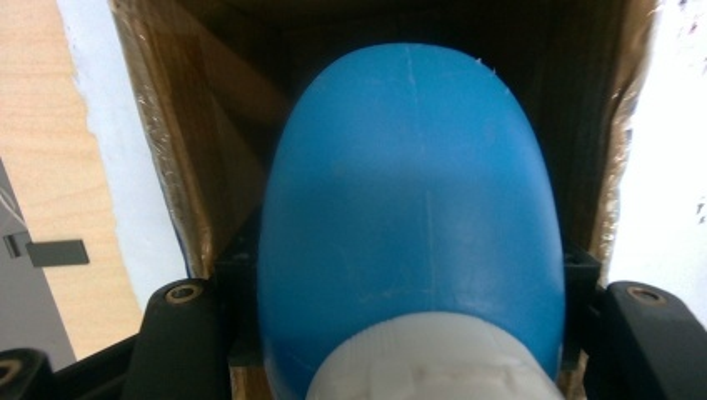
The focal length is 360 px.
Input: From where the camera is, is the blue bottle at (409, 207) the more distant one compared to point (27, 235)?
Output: Nope
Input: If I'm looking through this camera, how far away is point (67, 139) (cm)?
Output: 25.8cm
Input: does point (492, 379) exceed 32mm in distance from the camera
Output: Yep
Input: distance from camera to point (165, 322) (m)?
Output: 0.062m
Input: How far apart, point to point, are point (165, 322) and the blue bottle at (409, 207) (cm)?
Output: 4.7cm
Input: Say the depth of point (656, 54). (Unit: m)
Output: 0.224m
